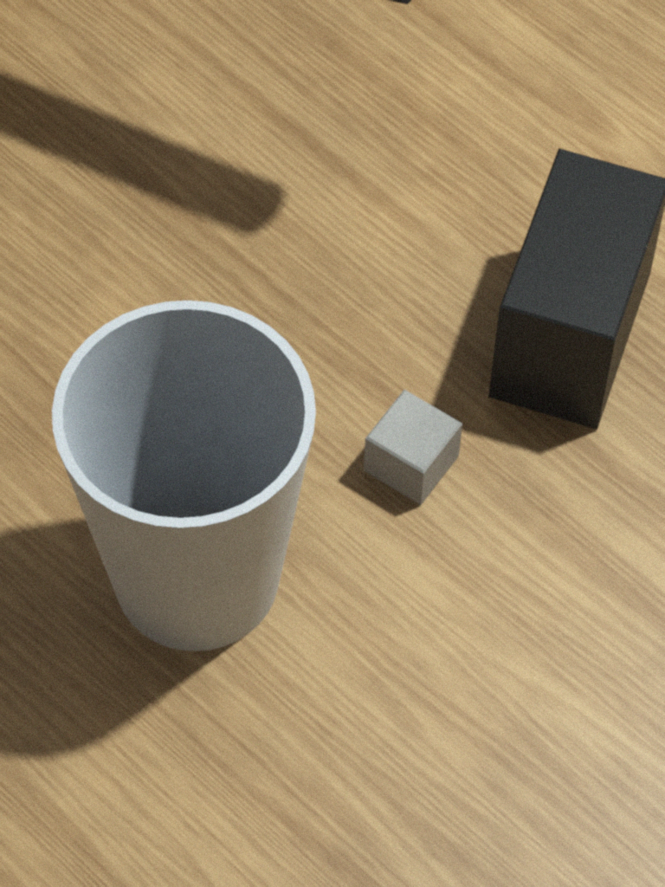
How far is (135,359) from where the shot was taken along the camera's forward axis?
759 mm

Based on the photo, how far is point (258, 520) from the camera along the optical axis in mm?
725

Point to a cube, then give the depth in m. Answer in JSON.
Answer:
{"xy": [412, 447], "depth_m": 0.818}

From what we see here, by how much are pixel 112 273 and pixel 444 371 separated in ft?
0.391

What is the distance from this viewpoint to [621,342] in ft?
2.733

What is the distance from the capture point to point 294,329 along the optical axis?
0.866m

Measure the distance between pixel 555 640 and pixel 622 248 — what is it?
0.126 meters

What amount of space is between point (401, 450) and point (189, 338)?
94 millimetres

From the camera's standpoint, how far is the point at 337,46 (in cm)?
92.7

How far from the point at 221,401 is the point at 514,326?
100 mm

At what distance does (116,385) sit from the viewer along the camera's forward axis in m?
0.762

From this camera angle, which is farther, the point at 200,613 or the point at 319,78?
the point at 319,78

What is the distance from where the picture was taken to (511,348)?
82.3 cm

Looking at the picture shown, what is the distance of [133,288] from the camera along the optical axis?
874mm

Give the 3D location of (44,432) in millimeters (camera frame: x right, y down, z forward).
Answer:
(-95, -4, 845)

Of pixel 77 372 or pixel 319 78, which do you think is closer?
pixel 77 372

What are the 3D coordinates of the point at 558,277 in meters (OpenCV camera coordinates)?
(0.071, -0.052, 0.810)

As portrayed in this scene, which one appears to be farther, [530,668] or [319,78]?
[319,78]

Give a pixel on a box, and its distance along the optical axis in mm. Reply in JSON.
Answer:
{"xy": [577, 288], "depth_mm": 808}
